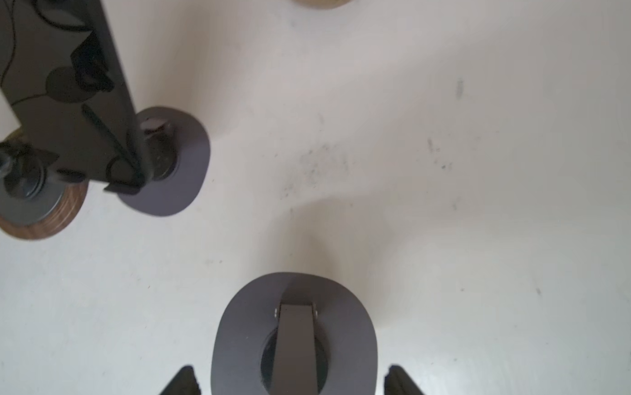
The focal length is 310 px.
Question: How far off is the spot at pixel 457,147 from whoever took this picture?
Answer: approximately 0.232 m

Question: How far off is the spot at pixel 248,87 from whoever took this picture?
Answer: approximately 0.248 m

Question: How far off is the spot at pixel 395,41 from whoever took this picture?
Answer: approximately 0.249 m

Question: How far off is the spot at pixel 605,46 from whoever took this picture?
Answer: approximately 0.241 m

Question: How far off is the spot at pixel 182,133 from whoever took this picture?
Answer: approximately 0.242 m

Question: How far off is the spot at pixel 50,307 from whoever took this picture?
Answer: approximately 0.224 m

